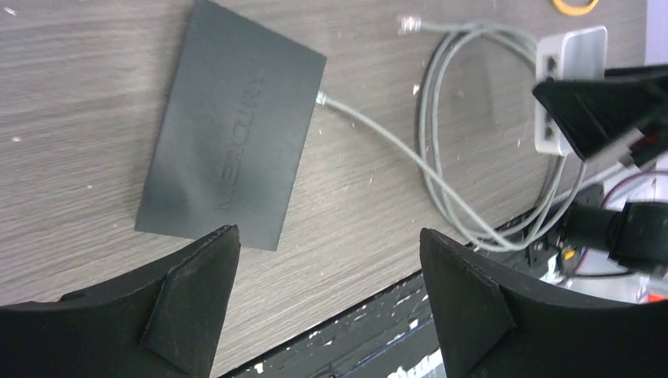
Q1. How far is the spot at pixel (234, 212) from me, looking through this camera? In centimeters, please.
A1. 24.6cm

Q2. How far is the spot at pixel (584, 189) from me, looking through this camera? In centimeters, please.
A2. 52.1cm

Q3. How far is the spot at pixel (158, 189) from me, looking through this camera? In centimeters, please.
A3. 22.0cm

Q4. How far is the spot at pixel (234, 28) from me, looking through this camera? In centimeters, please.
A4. 22.9cm

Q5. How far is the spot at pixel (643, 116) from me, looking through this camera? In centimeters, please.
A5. 23.1cm

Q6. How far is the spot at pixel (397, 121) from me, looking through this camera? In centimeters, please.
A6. 33.7cm

